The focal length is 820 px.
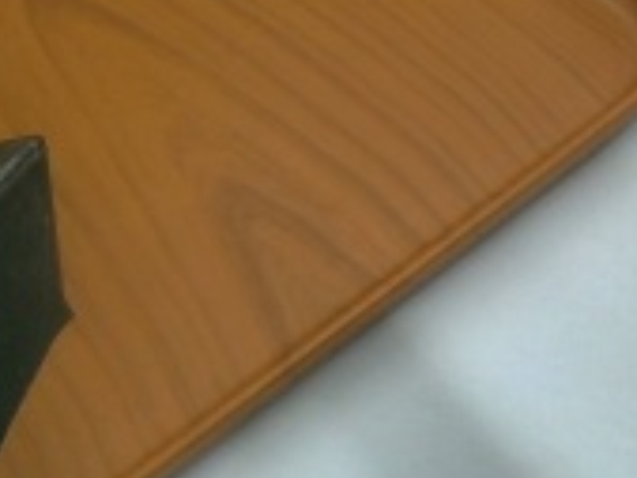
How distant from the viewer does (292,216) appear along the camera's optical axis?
0.181m

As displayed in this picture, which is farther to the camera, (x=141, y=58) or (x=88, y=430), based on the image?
(x=141, y=58)

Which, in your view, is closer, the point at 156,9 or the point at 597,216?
the point at 597,216

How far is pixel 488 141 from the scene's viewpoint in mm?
186

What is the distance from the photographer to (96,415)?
16.0 centimetres

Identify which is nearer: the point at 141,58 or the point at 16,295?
the point at 16,295

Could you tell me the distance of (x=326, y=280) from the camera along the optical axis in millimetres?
171

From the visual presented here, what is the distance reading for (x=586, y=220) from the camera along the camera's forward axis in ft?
0.580

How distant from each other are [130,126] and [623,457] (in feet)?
0.436

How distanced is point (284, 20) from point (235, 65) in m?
0.020

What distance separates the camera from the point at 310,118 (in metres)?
0.197

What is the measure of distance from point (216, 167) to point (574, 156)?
80 mm

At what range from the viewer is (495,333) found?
0.539 feet

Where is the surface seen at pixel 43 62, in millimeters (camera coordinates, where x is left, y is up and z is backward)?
(74, 48, -218)

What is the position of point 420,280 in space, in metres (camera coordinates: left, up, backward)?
(-0.020, -0.008, -0.164)

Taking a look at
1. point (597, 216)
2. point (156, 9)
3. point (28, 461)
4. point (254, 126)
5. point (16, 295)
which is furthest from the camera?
point (156, 9)

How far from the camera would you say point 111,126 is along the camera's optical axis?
0.203m

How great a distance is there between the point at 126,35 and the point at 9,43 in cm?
3.3

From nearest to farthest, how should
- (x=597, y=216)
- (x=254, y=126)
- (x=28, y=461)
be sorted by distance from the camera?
1. (x=28, y=461)
2. (x=597, y=216)
3. (x=254, y=126)

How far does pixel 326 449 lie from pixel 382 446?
0.011 meters

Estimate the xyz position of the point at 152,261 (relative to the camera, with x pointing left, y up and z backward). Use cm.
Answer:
(3.6, -0.5, -17.9)

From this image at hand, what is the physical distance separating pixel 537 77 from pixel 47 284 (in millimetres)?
133

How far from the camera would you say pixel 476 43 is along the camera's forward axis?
20.4cm
